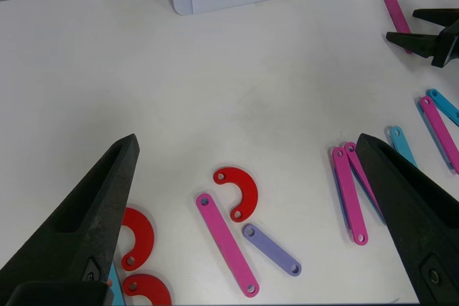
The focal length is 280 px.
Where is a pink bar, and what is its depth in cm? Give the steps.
Location: (232, 256)
Edge pixels: (200, 194), (254, 296)
Span in pixels = √((254 − 200)² + (296 − 194)²) = 115 px
Real span ≈ 13.2 cm
Depth = focal length × real span / span in pixels = 280 × 13.2 / 115 = 32.1 cm
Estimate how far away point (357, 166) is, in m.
0.379
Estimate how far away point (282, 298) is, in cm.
33.4
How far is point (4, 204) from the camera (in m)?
0.301
